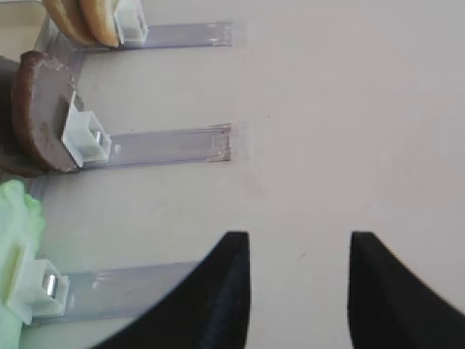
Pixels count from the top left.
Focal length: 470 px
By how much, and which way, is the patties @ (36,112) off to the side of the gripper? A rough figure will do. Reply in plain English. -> The lateral offset of the patties @ (36,112) from the gripper fingertips is 0.18 m to the left.
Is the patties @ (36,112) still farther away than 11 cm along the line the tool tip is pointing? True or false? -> True
